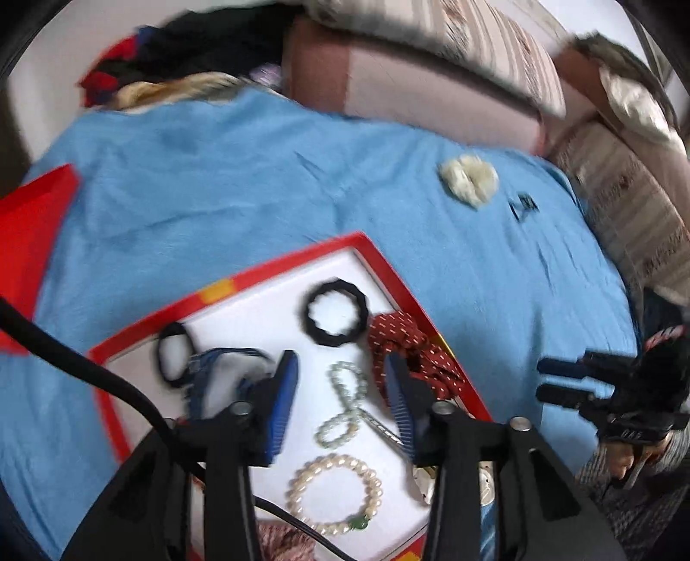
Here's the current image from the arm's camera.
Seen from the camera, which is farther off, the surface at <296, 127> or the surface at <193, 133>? surface at <296, 127>
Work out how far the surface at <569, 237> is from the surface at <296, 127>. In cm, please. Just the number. 59.0
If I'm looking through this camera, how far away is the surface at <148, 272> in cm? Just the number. 19.1
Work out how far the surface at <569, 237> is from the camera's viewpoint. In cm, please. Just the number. 42.2
